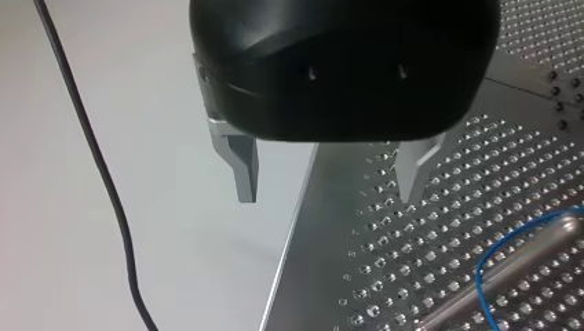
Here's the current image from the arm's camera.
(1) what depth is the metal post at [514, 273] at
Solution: 21.6 centimeters.
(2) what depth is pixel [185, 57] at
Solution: 43.0 centimeters.
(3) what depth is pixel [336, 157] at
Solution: 38.6 centimeters.
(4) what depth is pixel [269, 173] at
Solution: 36.4 centimeters.
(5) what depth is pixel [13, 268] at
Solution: 28.2 centimeters.
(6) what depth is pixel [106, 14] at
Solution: 44.7 centimeters.
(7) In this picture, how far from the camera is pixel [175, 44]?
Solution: 43.9 centimeters.
